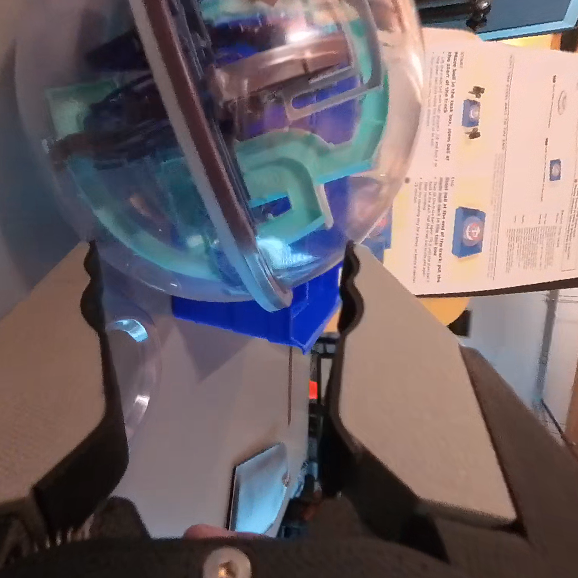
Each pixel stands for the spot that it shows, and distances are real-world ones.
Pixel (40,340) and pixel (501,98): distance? 58.2 centimetres
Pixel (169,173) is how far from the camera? 11.3 centimetres
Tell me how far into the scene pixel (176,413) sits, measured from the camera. 33.1 centimetres
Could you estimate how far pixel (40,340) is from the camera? 8.2 centimetres
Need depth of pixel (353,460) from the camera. 7.2 centimetres
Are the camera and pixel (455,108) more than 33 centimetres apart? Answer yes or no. yes
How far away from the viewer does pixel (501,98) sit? 53.1 centimetres
